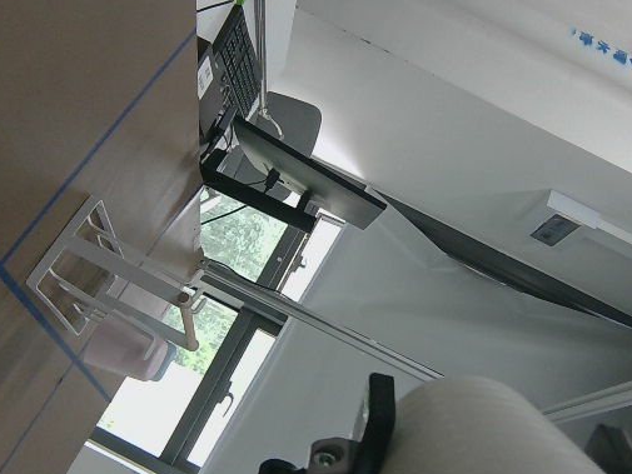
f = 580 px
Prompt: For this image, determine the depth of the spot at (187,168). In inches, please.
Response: 40.5

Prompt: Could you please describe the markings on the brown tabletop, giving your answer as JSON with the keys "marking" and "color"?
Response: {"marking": "lines", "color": "blue"}

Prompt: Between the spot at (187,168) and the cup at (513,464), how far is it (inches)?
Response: 36.0

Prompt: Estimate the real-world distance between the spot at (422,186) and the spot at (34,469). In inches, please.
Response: 89.9

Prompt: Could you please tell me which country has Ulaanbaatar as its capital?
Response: Mongolia

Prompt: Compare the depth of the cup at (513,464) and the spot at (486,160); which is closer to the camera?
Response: cup at (513,464)

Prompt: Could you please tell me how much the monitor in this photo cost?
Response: I can't tell what the monitor cost from a photo.

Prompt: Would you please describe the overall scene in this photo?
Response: This is a tilted view of an indoor workspace with a brown tabletop, on which there are a white rack and a pale pinkish container. A monitor and a keyboard are nearby, and greenery shows through the dark-framed windows. Part of a pale, rounded piece of equipment is close to the camera at the bottom.

